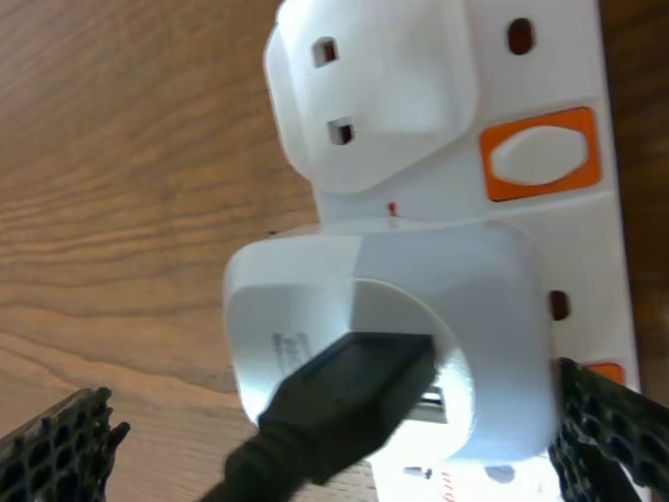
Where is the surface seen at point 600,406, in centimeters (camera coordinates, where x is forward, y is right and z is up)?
(7.8, 4.4, -2.6)

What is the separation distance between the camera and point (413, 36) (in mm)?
92

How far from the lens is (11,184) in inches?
9.17

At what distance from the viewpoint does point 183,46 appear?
0.517ft

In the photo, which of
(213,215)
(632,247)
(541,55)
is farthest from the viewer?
(213,215)

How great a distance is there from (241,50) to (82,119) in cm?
9.3

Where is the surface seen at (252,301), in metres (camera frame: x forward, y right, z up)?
(0.092, -0.017, -0.010)

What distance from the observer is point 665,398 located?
0.117 meters

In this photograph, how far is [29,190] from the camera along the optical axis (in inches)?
8.90

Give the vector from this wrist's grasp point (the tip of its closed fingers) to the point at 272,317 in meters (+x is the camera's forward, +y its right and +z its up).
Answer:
(-0.004, -0.006, 0.021)

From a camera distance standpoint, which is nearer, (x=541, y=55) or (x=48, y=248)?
(x=541, y=55)

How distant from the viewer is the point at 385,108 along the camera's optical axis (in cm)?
9.9

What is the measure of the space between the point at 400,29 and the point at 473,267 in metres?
0.052

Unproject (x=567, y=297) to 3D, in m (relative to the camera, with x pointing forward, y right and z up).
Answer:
(0.097, 0.048, -0.010)

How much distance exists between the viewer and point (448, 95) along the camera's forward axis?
3.63 inches

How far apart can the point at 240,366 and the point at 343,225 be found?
1.56 inches

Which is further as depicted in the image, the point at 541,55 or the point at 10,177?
the point at 10,177

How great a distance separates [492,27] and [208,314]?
14.6 cm

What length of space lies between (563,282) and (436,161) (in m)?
0.036

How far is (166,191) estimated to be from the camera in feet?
0.588

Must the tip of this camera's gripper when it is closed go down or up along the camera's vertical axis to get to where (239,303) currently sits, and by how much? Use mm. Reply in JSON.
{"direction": "up", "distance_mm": 23}

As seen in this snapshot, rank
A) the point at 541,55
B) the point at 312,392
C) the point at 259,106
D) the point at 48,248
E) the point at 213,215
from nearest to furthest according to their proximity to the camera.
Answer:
the point at 312,392
the point at 541,55
the point at 259,106
the point at 213,215
the point at 48,248

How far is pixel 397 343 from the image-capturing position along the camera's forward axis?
0.239 feet

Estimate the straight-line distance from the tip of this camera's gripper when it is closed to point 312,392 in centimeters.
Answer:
3.8

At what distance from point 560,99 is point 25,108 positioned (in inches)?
9.18

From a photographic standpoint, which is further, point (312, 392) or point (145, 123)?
point (145, 123)

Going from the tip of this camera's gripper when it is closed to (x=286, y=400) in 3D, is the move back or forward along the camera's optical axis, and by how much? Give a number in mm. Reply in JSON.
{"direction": "back", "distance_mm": 37}
